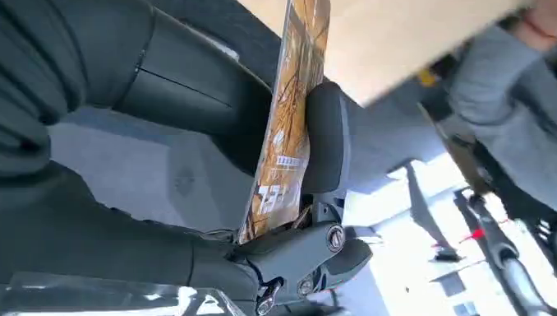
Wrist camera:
Prompt: Which one is closer to the lens, the surface at (195, 196) or the surface at (476, 195), in this image?
Response: It looks like the surface at (195, 196) is nearer.

Prompt: Which one is closer to the lens, the surface at (250, 31) or the surface at (229, 226), in this image?
Response: It looks like the surface at (229, 226) is nearer.

Prompt: Which one is closer to the lens, the surface at (363, 90) or the surface at (422, 208), in this image?
Response: It looks like the surface at (363, 90) is nearer.

Prompt: How far does the surface at (544, 278) lie from the point of view of this shot, in metres?
Response: Its depth is about 1.48 metres.

Prompt: distance the surface at (544, 278) and the surface at (229, 226)
In metres, please.
Response: Straight line: 1.43 metres.

Prompt: how far is it the surface at (422, 208) to the surface at (363, 90)
In metres, please.
Response: Around 3.09 metres, point to point.

